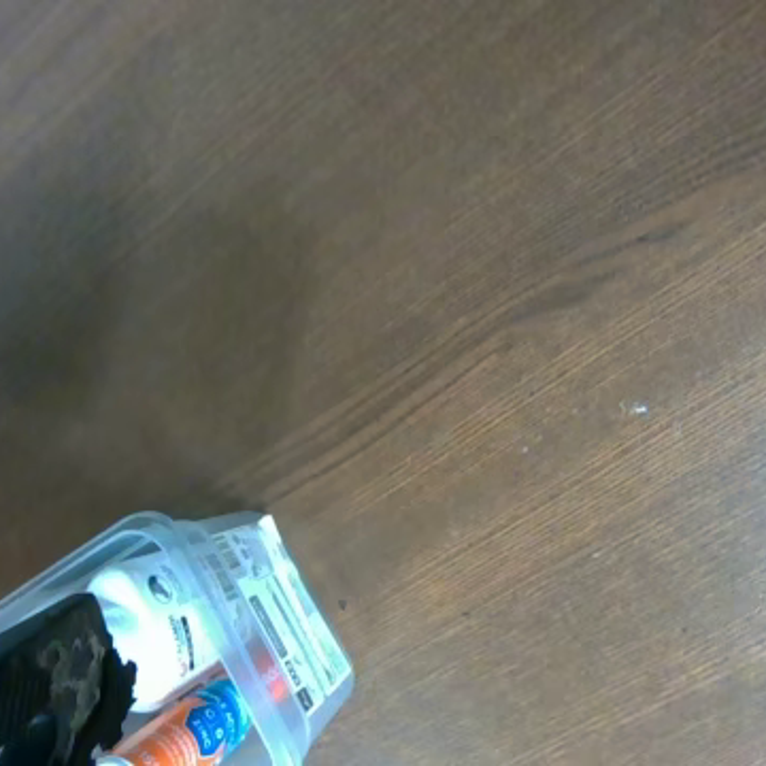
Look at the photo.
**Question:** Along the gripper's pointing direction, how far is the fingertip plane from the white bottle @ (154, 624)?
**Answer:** About 14.6 centimeters.

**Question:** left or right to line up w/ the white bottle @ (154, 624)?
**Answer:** Left.

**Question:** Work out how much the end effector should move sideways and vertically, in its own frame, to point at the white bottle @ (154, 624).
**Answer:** Left 12.0 centimeters, down 14.1 centimeters.

